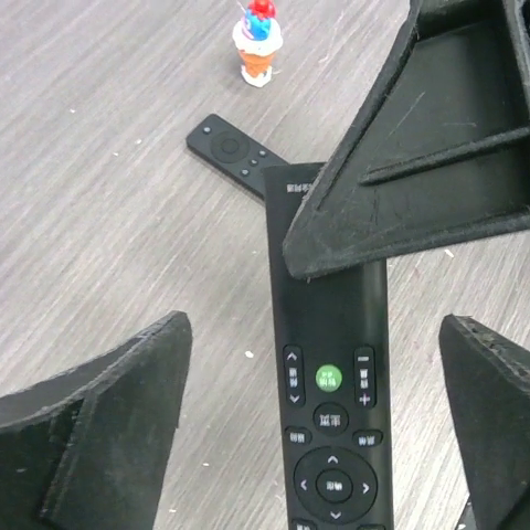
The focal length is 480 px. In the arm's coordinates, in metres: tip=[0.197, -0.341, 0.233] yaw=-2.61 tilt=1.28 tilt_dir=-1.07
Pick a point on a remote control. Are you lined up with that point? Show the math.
Remote control: at (331, 315)
Spot straight below the gripper: (320, 331)
Gap right in the picture ≈ 0.004 m
Gap up in the picture ≈ 0.005 m
Picture right, in the arm's axes = (cos(yaw), sin(yaw)) = (cos(-2.61), sin(-2.61)) = (-0.862, -0.507)
Picture up, in the arm's axes = (-sin(yaw), cos(yaw)) = (0.507, -0.862)
Move = gap right × picture right + gap up × picture up = 0.004 × (-0.862, -0.507) + 0.005 × (0.507, -0.862) = (-0.001, -0.006) m
Goal = tip + move = (0.197, -0.341) + (-0.001, -0.006) = (0.196, -0.347) m
Distance to move = √((-0.001)² + (-0.006)²) = 0.006 m
Lined up (within 0.02 m)? 0.006 < 0.02, so yes
